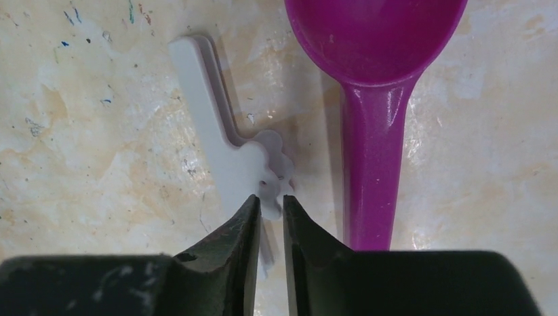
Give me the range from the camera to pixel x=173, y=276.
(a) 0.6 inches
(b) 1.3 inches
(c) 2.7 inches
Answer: b
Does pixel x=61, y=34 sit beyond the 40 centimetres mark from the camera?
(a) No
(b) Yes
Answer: a
